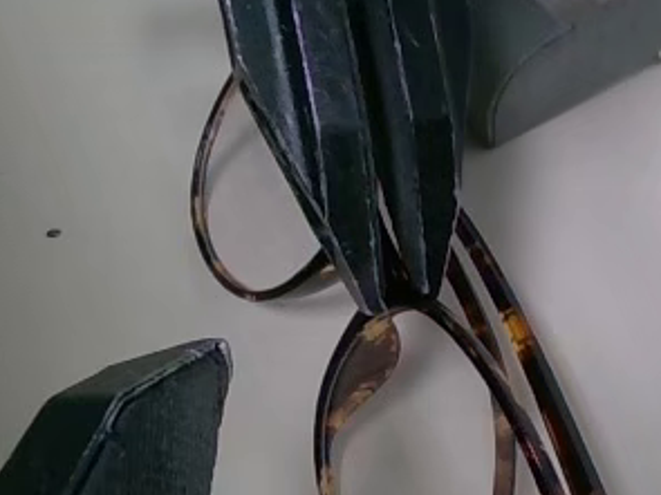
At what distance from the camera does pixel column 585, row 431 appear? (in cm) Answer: 16.0 centimeters
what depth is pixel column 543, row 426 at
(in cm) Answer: 15.8 centimeters
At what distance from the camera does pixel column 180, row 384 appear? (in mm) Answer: 88 millimeters
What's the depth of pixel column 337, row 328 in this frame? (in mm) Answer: 171 millimeters
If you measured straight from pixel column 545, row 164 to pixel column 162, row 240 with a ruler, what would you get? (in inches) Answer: 3.4 inches
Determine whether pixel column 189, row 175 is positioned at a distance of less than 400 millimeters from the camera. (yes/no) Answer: Yes
